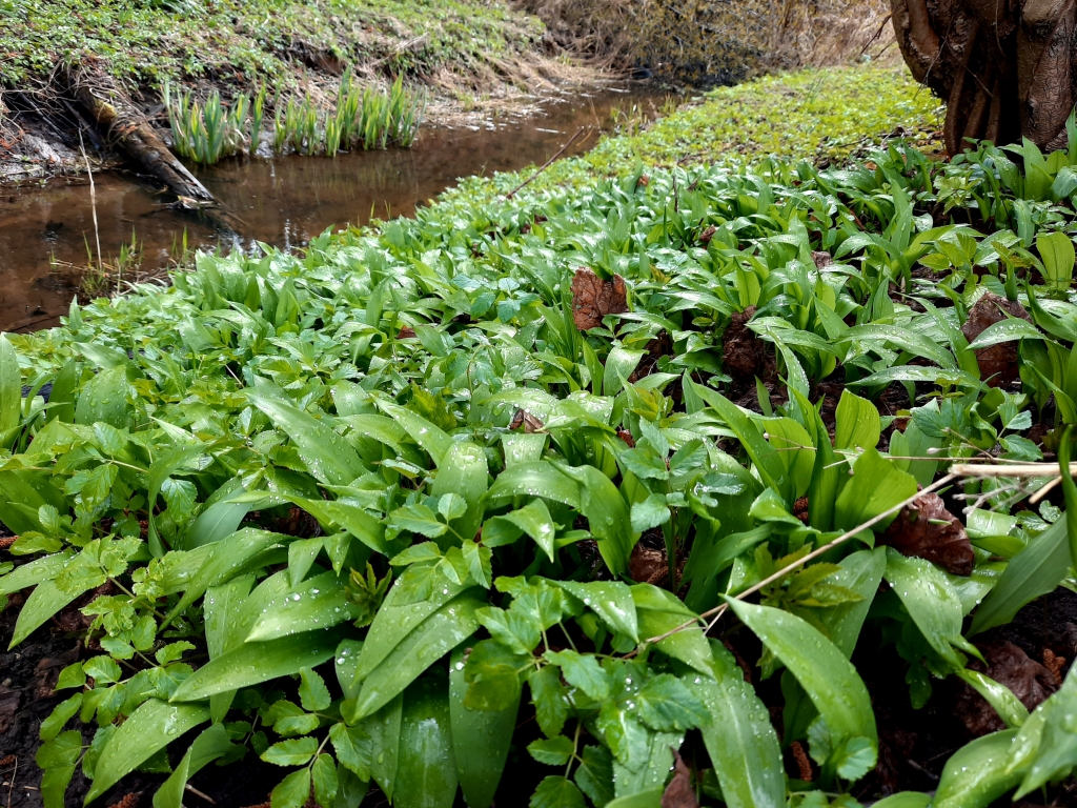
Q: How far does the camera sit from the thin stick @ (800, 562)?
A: 54.8 cm
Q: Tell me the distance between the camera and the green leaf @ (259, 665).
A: 59.4 cm
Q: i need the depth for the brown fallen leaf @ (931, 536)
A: 60.4 cm
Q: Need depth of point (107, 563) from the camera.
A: 67.7 cm
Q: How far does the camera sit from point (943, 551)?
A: 60.4 cm
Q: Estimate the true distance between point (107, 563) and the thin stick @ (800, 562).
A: 58.0 cm
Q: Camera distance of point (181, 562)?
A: 69.8 cm
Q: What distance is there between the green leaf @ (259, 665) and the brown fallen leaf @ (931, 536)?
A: 53.2 cm
